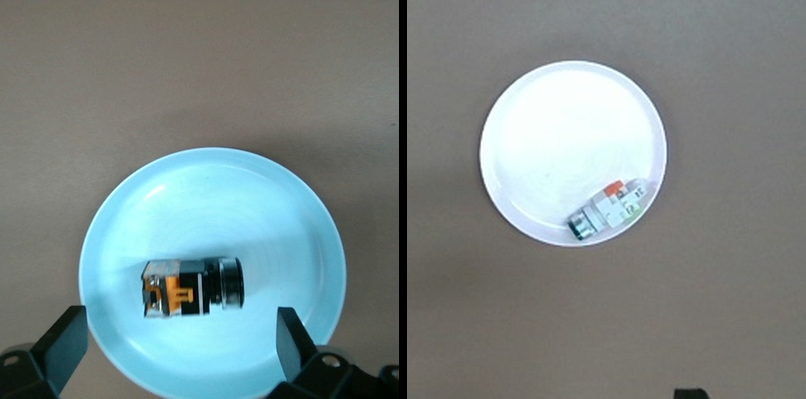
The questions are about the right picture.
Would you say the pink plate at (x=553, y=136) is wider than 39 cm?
Nope

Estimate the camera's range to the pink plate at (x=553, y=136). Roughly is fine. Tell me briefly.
The pink plate at (x=553, y=136) sits 63 cm from the camera.

